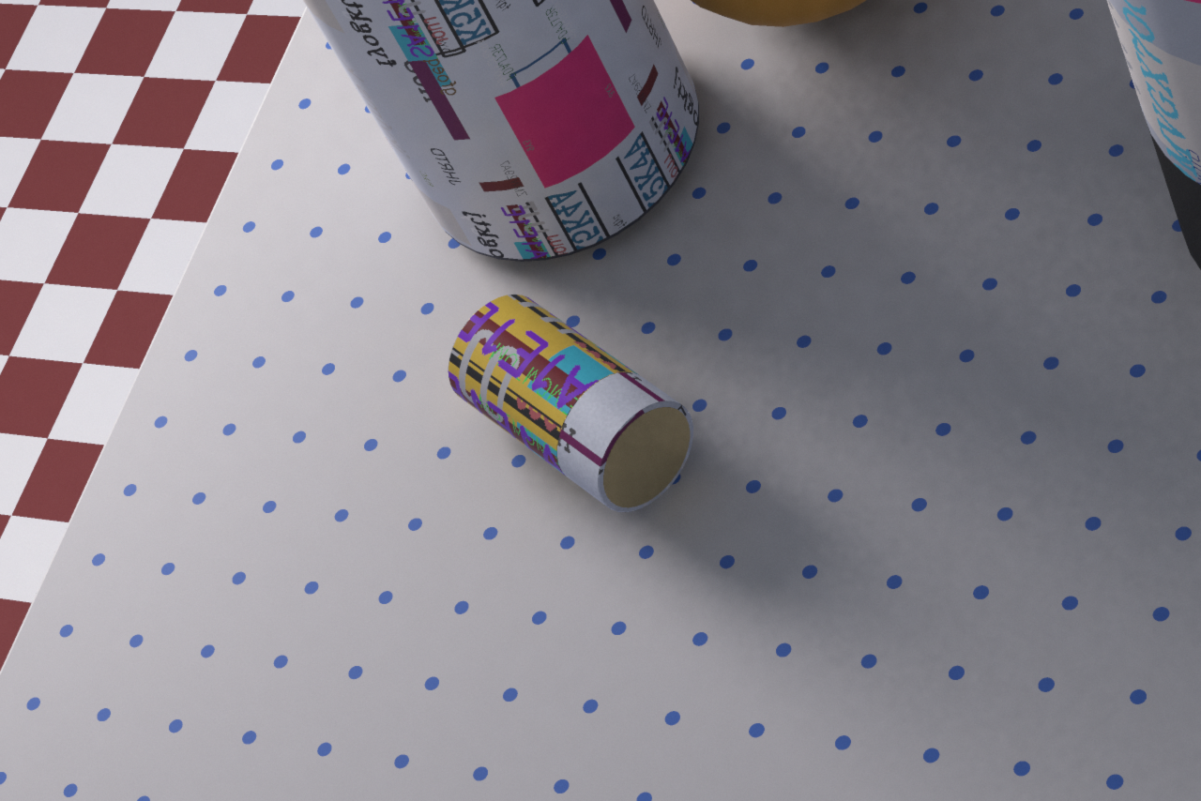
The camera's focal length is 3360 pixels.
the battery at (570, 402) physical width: 26 mm
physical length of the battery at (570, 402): 55 mm
